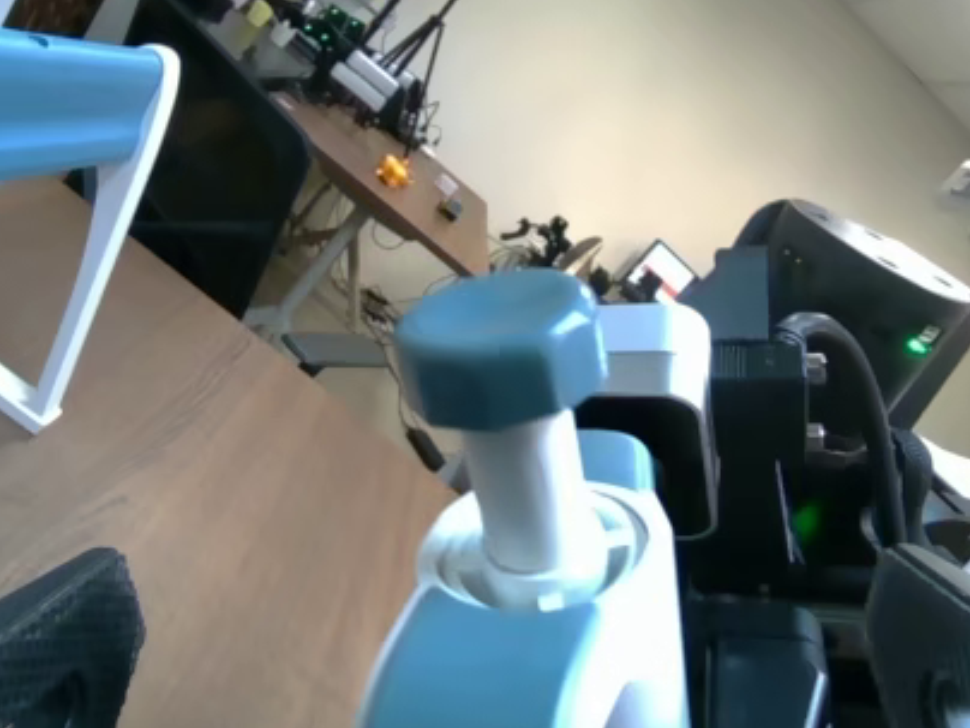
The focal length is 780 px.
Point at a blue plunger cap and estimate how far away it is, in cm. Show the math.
Location: (500, 356)
Endpoints: (404, 374), (597, 324)
Span in pixels = sqrt((597 - 404)^2 + (374 - 324)^2) = 199 px
Real span ≈ 1.8 cm
Distance from the camera = focal length * real span / span in pixels = 780 * 1.8 / 199 = 7.1 cm
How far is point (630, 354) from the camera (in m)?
0.137
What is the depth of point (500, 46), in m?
3.360
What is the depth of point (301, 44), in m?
2.164
